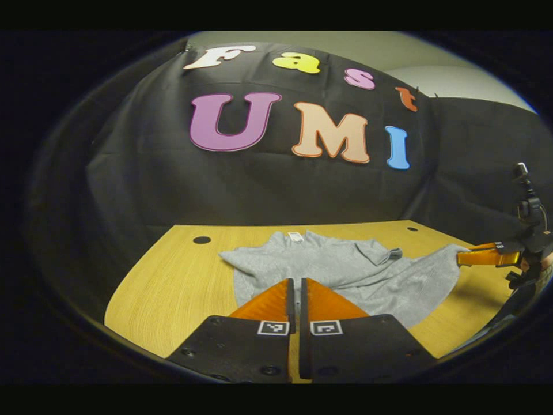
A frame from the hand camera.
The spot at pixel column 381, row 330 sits 0.055 m from the camera.
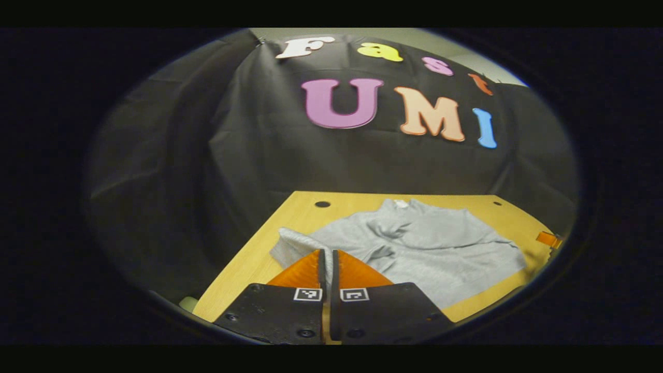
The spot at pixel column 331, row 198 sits 0.652 m from the camera.
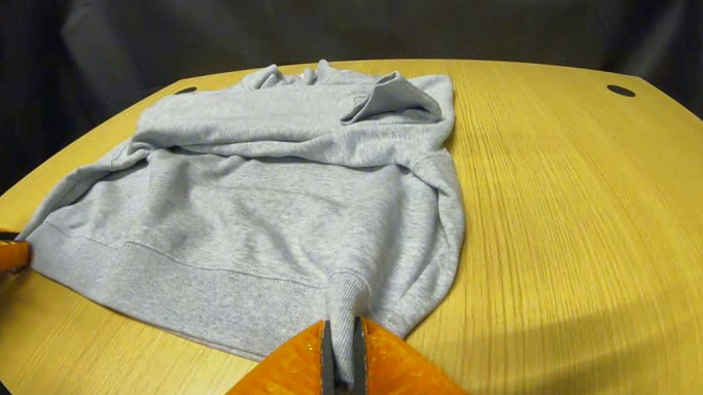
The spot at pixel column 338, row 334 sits 0.130 m from the camera.
